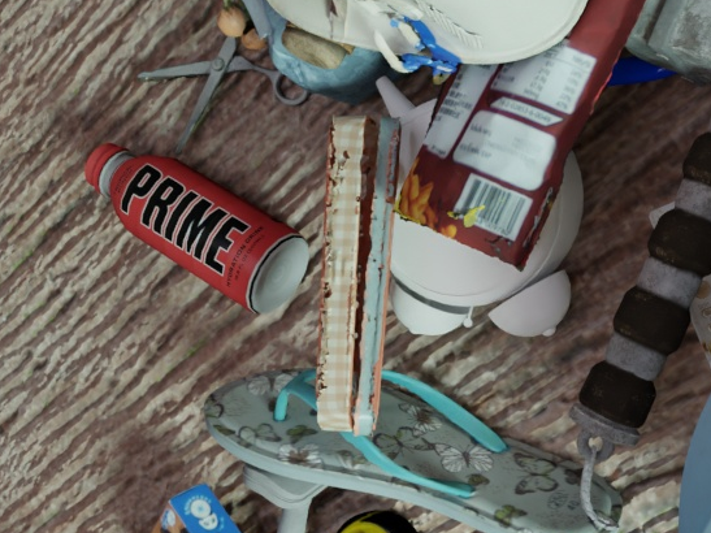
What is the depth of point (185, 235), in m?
0.797
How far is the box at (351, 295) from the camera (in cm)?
68.3
